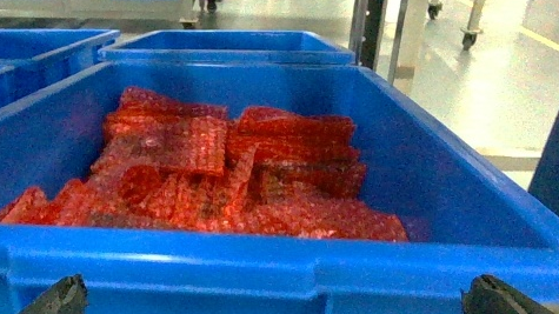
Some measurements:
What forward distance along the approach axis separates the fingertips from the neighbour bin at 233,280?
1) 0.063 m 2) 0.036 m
1)
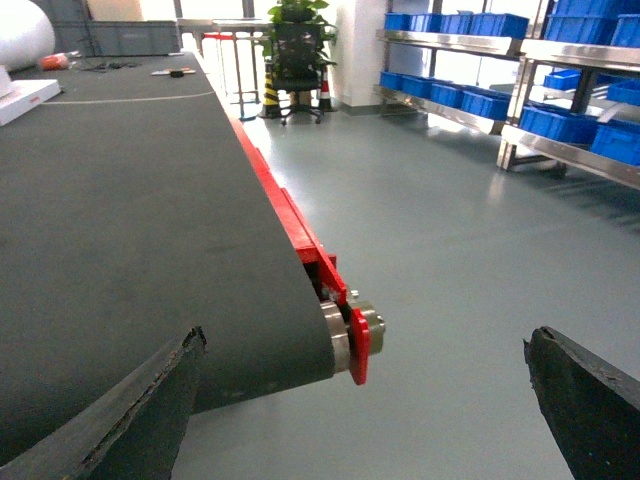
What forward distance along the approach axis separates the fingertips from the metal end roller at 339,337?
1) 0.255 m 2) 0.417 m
1)
